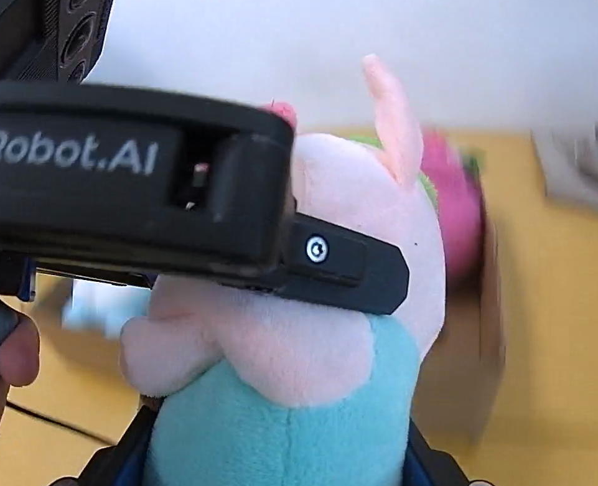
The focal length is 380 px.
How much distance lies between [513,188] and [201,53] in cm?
83.9

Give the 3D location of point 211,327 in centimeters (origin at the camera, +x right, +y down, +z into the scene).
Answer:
(-2.0, 1.9, 8.5)

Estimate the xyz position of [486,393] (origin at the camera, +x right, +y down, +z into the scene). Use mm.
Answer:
(113, 84, 194)

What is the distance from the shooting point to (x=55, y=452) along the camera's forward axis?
0.872ft

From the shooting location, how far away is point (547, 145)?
62.3cm

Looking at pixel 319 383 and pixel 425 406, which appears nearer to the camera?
pixel 319 383

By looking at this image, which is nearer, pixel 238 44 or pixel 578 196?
pixel 578 196

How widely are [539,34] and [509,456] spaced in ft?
2.876

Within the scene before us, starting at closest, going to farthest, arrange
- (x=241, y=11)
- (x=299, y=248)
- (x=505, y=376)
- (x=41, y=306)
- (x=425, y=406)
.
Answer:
(x=299, y=248) → (x=425, y=406) → (x=505, y=376) → (x=41, y=306) → (x=241, y=11)

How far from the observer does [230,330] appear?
82 mm

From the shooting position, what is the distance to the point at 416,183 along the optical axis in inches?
4.27

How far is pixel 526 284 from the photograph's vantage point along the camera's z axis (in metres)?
0.356

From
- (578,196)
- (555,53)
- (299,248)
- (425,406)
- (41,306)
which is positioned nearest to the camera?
(299,248)

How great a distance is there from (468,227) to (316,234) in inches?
10.80

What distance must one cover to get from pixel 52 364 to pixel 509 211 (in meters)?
0.638

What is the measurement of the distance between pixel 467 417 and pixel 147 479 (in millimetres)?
203

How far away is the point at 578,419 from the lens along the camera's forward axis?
21.5 cm

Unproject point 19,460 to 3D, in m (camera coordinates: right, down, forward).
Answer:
(-0.279, 0.204, 0.258)

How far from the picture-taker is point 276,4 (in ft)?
2.690

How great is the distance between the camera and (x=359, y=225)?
0.304 ft

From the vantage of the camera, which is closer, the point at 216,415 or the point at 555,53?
the point at 216,415

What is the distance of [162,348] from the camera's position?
0.088m

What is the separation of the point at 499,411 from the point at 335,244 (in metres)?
0.251
